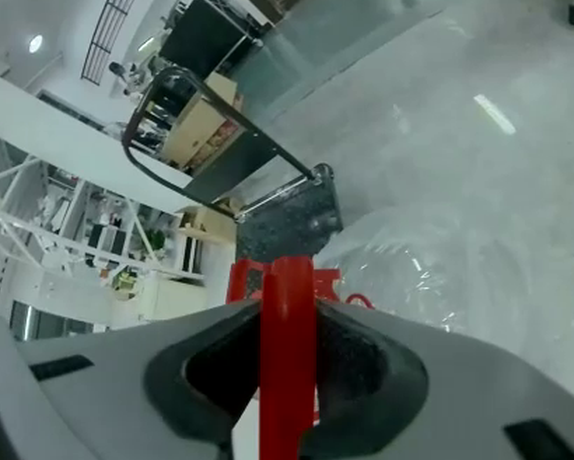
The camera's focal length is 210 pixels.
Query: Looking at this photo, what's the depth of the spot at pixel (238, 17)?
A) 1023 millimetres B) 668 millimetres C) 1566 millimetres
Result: C
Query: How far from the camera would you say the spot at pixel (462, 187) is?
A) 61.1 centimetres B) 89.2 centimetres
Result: A
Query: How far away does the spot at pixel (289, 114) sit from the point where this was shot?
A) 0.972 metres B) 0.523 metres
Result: A
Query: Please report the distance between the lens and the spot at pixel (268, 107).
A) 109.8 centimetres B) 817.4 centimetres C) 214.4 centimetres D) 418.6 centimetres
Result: A
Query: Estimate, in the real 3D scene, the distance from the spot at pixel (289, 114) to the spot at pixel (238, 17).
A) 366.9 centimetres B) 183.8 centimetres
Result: B
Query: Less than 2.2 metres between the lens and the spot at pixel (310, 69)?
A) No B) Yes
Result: B
